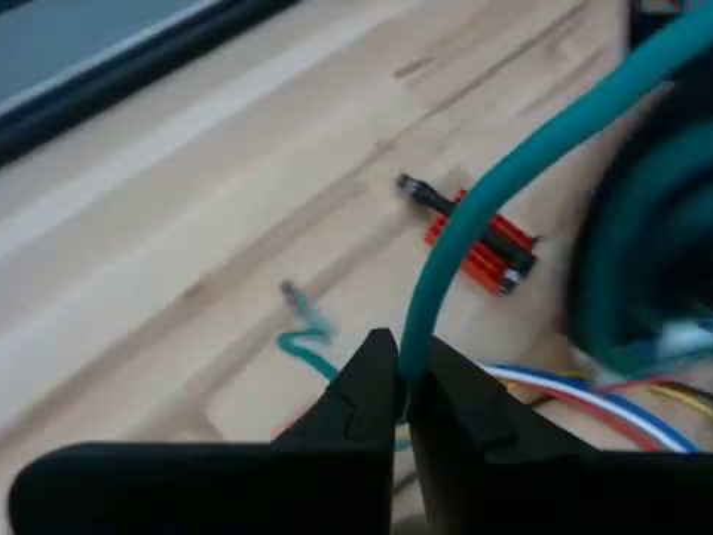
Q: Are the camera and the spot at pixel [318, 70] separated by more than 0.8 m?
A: no
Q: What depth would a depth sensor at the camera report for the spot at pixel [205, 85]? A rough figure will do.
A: 0.35 m
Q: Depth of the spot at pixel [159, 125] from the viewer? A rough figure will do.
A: 0.33 m
